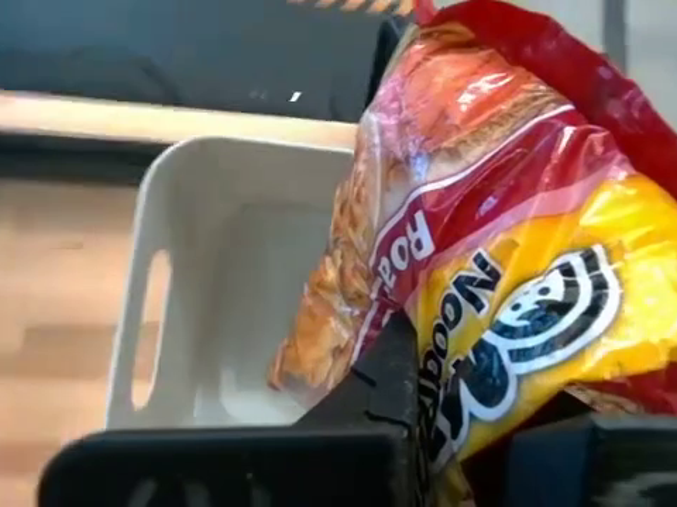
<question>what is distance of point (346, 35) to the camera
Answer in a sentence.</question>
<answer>Point (346, 35) sits 10.3 inches from the camera.</answer>
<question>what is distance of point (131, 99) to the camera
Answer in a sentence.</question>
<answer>Point (131, 99) sits 10.0 inches from the camera.</answer>
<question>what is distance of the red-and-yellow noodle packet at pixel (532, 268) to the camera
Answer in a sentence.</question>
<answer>The red-and-yellow noodle packet at pixel (532, 268) sits 2.8 inches from the camera.</answer>
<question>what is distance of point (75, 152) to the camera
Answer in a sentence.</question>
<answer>Point (75, 152) sits 8.9 inches from the camera.</answer>
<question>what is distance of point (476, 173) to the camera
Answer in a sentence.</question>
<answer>Point (476, 173) sits 3.3 inches from the camera.</answer>
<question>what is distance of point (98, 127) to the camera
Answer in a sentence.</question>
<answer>Point (98, 127) sits 9.4 inches from the camera.</answer>
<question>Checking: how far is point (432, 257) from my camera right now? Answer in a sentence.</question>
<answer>From the lens, point (432, 257) is about 3.4 inches away.</answer>
